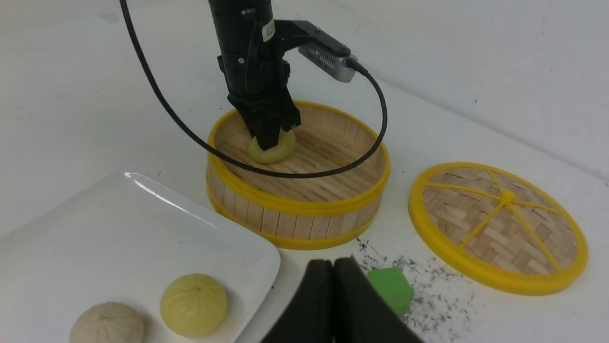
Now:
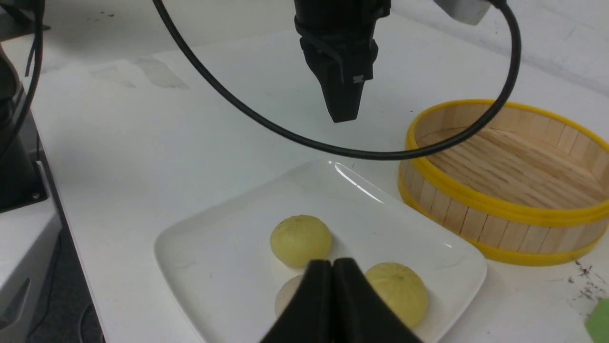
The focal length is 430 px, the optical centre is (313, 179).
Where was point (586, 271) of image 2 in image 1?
[364, 246]
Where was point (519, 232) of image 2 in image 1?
[307, 223]
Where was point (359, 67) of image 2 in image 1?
moved
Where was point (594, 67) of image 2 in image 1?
[378, 59]
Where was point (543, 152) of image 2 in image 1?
[332, 144]
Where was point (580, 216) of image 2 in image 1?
[352, 204]
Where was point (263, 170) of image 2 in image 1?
[57, 189]
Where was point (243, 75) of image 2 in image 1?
[29, 75]
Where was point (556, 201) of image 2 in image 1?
[340, 188]
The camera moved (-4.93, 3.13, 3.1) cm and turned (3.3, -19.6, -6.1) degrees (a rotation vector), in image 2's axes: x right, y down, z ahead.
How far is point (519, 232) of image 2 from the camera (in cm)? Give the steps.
Same point in image 1: (307, 223)
Lens distortion: small
With the camera's turn undone = (307, 223) rotated by (-3.3, 19.6, 6.1) degrees = (453, 259)
Disparity in x = 453 - 519 = -66 px
Pixels from centre = 453 - 313 = 140 px
Depth = (focal length × move right - pixels from centre × move ahead) / disparity = (430 × (-4.93) - 140 × 3.1) / (-66) = (-2119.9 - 434) / (-66) = -2553.9 / (-66) = 38.7 cm
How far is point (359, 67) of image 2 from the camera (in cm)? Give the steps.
Same point in image 1: it moved, so can't triangulate
Estimated depth ≈ 29.3 cm
